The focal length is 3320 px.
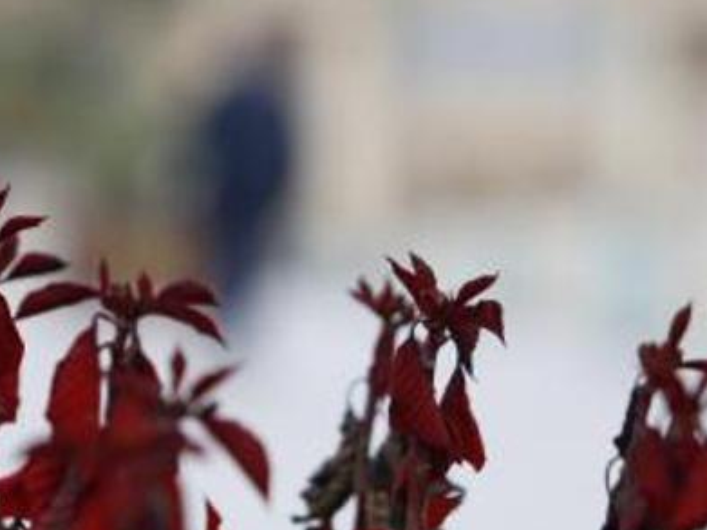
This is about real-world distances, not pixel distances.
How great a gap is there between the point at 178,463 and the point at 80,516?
0.10m

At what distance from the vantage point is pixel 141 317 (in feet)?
8.96

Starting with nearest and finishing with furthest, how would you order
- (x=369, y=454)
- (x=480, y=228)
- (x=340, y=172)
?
1. (x=369, y=454)
2. (x=480, y=228)
3. (x=340, y=172)

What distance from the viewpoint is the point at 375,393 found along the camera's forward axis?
3.00m

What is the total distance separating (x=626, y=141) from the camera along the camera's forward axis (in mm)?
44877

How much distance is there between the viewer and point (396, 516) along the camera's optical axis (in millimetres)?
3053

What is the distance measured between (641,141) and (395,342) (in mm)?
42202

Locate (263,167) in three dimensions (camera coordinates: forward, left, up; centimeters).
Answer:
(1816, 49, 53)

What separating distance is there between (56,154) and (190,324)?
142 feet

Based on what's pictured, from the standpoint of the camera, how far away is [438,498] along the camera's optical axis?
3.00m

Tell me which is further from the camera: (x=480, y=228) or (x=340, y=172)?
(x=340, y=172)

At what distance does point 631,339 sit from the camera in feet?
72.6

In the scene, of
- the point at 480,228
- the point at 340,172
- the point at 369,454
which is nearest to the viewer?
the point at 369,454

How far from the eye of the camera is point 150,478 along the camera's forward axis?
2.29 meters

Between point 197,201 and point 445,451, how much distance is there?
642 inches

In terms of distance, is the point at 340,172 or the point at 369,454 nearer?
the point at 369,454

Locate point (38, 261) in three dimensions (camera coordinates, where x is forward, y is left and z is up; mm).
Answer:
(2887, 274, 3)

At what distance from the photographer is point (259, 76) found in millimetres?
18257

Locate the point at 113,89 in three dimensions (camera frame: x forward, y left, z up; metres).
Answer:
(54.88, 3.99, 2.91)

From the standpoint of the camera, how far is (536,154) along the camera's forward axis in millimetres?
46686

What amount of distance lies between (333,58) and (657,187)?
6388mm

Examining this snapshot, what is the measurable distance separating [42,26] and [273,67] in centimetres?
4056

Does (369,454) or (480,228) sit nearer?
(369,454)
